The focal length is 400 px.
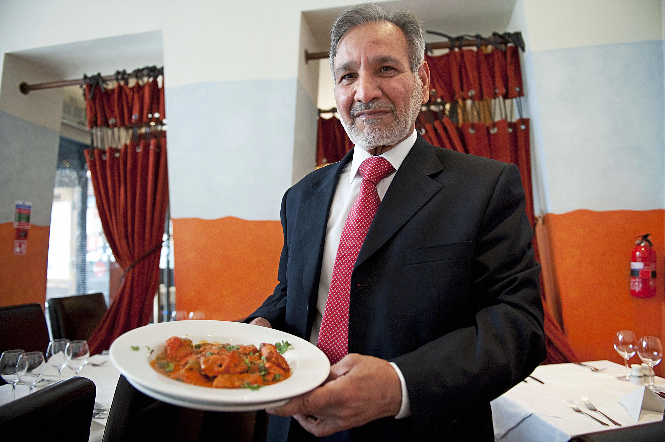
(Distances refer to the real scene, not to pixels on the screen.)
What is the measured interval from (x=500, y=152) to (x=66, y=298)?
9.96ft

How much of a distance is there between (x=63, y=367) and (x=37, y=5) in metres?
3.04

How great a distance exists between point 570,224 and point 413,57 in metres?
1.77

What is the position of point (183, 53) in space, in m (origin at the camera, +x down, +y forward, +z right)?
(-1.19, 2.81, -1.05)

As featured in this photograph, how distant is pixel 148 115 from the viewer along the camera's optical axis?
3.19m

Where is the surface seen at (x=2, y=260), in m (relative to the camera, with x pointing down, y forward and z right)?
(0.31, 3.14, -2.61)

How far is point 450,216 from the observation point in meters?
0.87

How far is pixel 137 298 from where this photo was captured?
3.21 metres

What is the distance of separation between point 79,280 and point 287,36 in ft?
11.6

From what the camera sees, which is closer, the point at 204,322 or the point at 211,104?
the point at 204,322

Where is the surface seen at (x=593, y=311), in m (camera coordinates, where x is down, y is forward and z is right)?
(0.52, 2.26, 1.49)

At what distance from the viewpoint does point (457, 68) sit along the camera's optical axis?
2.75m

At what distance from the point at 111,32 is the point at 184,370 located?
3.16 meters

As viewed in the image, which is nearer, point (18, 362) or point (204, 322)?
point (204, 322)

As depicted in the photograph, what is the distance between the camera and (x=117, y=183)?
3381 mm

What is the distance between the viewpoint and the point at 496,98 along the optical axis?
2.77 meters

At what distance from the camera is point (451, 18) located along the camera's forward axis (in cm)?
278

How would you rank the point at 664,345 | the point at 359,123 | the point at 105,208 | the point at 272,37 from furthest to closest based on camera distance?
the point at 105,208 → the point at 272,37 → the point at 664,345 → the point at 359,123

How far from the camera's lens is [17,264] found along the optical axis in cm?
324

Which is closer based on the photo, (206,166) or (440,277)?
(440,277)

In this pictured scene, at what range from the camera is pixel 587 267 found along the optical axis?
2.27 meters

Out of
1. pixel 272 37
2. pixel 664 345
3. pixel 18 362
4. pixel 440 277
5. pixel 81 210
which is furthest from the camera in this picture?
pixel 81 210

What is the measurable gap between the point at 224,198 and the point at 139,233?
1.07m
